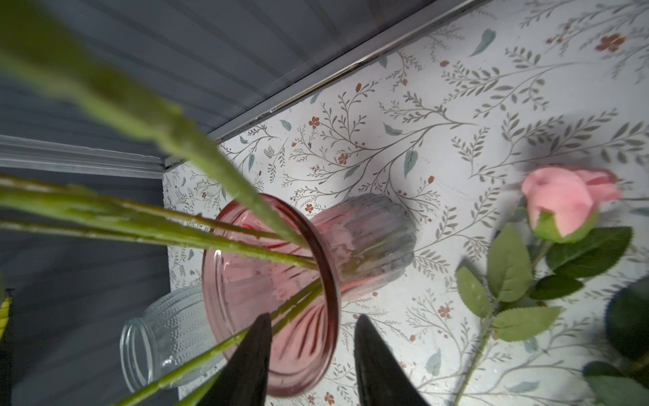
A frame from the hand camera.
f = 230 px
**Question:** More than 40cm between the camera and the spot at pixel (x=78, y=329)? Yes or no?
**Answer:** Yes

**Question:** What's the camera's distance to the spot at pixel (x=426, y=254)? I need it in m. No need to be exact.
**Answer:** 0.27m, roughly.

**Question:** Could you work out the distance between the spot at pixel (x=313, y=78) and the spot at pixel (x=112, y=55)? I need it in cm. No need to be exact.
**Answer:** I'd say 27cm.

